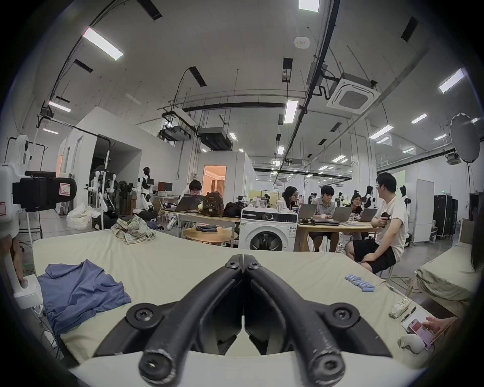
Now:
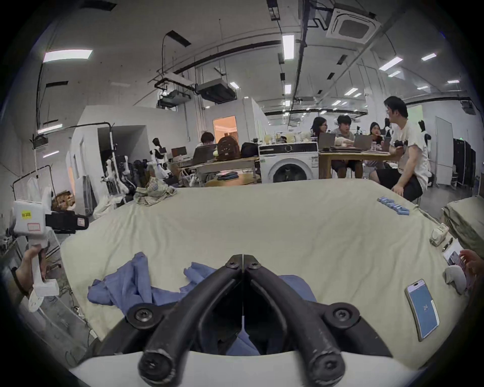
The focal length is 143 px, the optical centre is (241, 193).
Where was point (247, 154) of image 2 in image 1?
[230, 214]
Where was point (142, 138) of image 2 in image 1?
[134, 161]
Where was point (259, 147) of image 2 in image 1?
[243, 211]
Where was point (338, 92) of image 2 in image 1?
[327, 158]
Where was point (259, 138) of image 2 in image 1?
[244, 193]
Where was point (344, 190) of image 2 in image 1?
[316, 265]
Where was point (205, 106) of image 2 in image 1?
[201, 150]
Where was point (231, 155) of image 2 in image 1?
[214, 212]
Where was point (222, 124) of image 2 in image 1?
[212, 171]
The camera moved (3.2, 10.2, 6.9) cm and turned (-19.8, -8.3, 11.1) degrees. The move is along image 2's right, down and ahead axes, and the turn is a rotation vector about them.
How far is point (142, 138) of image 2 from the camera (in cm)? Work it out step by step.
Same point in image 1: (134, 161)
Lens distortion: too large to triangulate
Estimated depth ≈ 421.4 cm
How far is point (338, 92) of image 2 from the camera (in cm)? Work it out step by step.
Same point in image 1: (327, 158)
Lens distortion: too large to triangulate
Estimated depth ≈ 539.0 cm
